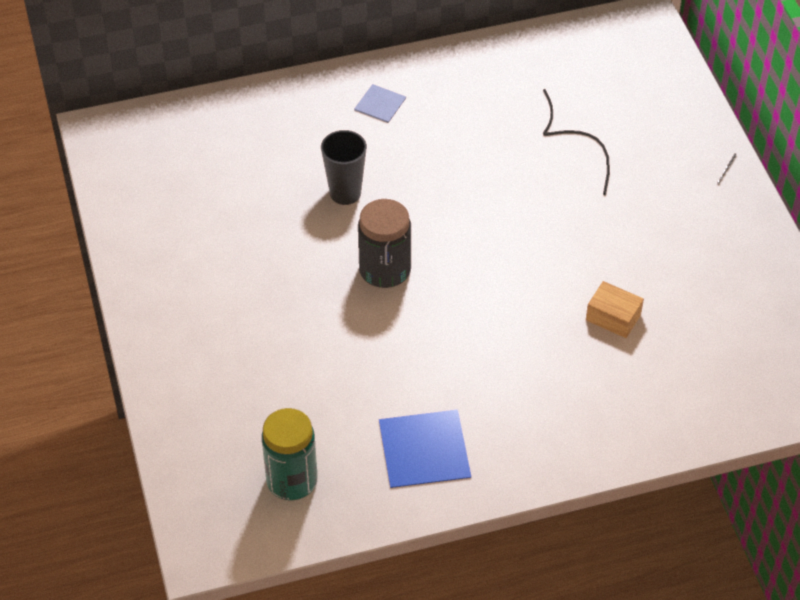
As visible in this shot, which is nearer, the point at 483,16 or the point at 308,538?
the point at 308,538

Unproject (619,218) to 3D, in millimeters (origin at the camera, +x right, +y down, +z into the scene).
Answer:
(323, -120, 2598)

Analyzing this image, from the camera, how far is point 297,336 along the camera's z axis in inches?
97.09

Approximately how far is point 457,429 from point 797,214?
0.676 m

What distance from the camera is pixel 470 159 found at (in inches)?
105.15

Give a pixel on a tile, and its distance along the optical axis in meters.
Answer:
[380, 103], 2.737 meters

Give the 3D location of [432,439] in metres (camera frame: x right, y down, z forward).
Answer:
(0.043, 0.186, 2.357)

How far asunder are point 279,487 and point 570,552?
43.33 inches

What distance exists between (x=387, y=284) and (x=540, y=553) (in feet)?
3.044

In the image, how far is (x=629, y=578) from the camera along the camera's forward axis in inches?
126.48

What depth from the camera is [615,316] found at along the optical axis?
2.440 meters

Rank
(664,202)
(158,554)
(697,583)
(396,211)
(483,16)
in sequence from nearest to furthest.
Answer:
(158,554)
(396,211)
(664,202)
(483,16)
(697,583)

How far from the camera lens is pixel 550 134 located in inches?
106.20

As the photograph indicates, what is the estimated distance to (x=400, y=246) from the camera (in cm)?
245.0

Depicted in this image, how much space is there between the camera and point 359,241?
2468 mm

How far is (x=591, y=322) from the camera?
2478mm

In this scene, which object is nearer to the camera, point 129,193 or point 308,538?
point 308,538

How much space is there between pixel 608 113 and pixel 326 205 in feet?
1.543
